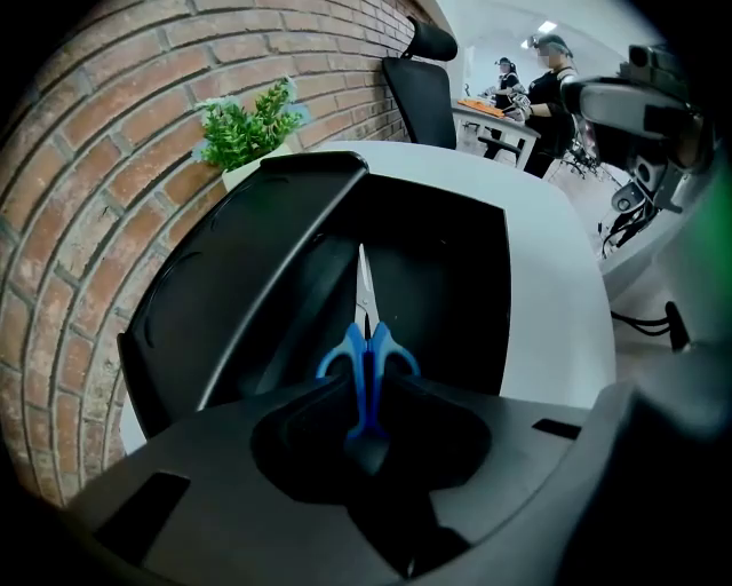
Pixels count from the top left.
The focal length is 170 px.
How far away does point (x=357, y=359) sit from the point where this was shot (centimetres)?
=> 10.8
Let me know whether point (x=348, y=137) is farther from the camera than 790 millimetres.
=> no
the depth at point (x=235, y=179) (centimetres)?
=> 19.0
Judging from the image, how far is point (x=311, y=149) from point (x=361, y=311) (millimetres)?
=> 483
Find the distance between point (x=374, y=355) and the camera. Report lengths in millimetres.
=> 110
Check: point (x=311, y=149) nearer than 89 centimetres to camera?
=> yes
